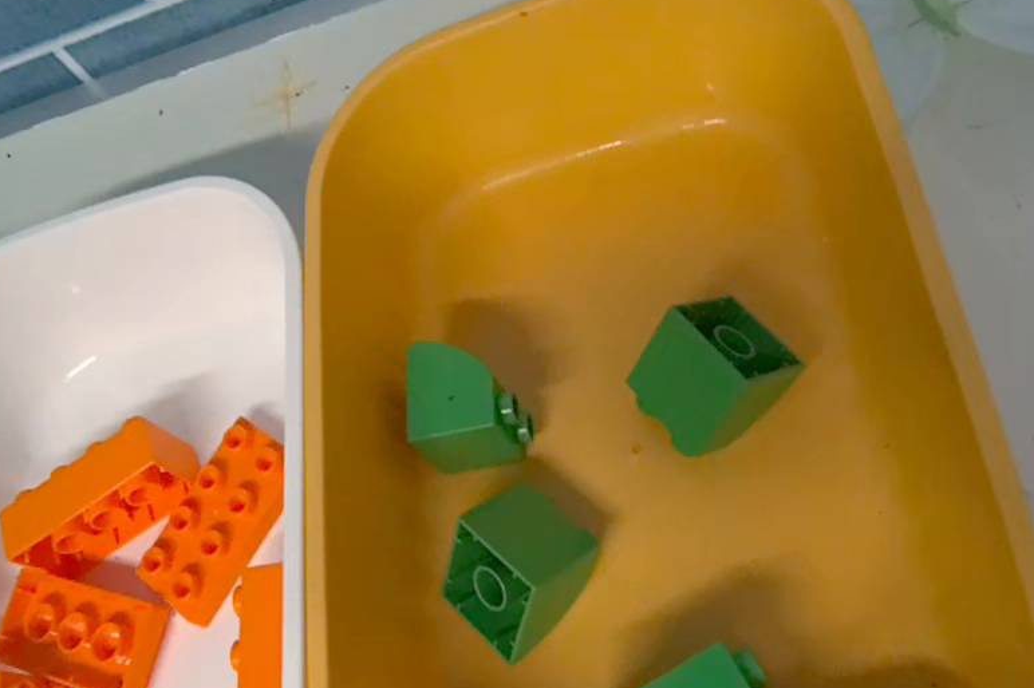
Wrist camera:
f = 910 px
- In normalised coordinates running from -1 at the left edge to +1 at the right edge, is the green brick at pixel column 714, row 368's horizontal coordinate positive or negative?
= positive
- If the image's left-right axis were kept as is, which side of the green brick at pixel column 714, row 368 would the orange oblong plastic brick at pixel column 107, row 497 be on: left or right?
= left
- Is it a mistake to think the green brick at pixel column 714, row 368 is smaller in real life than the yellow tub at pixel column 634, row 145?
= no
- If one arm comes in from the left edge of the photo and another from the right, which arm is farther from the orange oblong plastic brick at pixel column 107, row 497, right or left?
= right
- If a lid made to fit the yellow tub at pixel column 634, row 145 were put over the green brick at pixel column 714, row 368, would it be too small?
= no
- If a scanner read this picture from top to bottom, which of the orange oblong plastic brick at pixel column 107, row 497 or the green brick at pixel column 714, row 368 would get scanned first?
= the green brick
